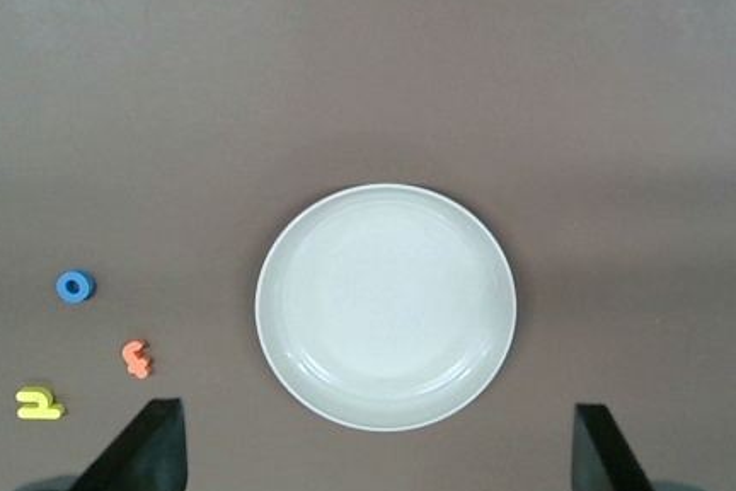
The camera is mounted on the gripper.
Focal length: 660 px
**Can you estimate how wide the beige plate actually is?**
around 19.9 cm

